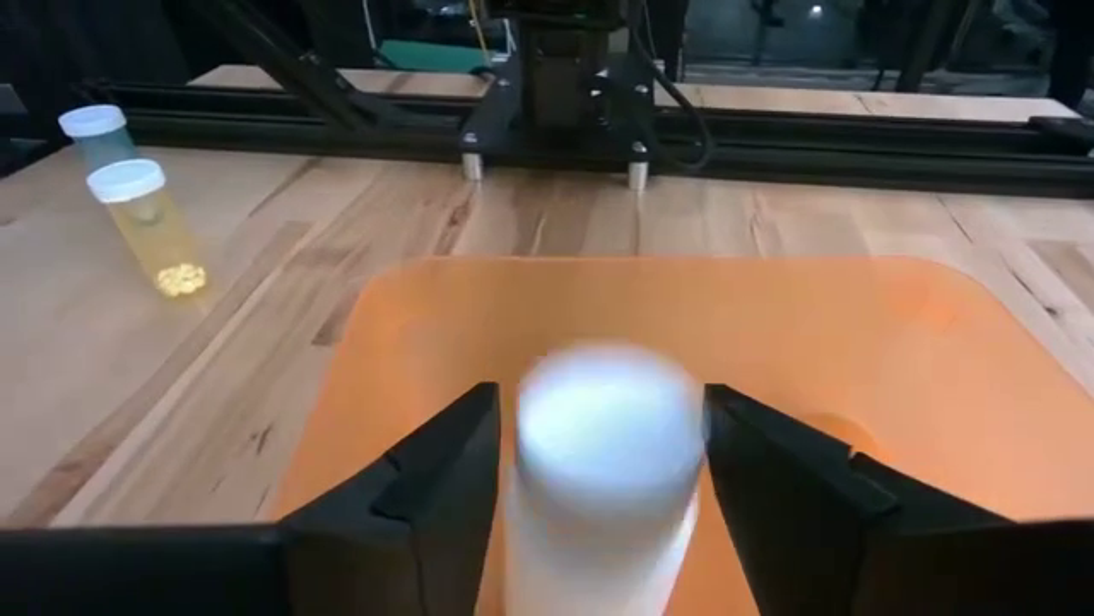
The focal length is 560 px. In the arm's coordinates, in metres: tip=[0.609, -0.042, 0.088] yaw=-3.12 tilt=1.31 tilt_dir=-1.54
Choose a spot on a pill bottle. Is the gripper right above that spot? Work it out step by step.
Pill bottle: at (602, 449)
Spot straight below the gripper: (609, 403)
Offset right in the picture ≈ -0.002 m
Offset up in the picture ≈ -0.014 m
Picture right, in the arm's axes = (cos(yaw), sin(yaw)) = (cos(-3.12), sin(-3.12)) = (-1.000, -0.022)
Picture up, in the arm's axes = (-sin(yaw), cos(yaw)) = (0.022, -1.000)
Move = offset right × picture right + offset up × picture up = -0.002 × (-1.000, -0.022) + (-0.014) × (0.022, -1.000) = (0.002, 0.014) m
Goal = tip + move = (0.609, -0.042) + (0.002, 0.014) = (0.611, -0.028) m
Distance to move = √(0.002² + 0.014²) = 0.014 m
Lined up (within 0.02 m)? 0.014 < 0.02, so yes
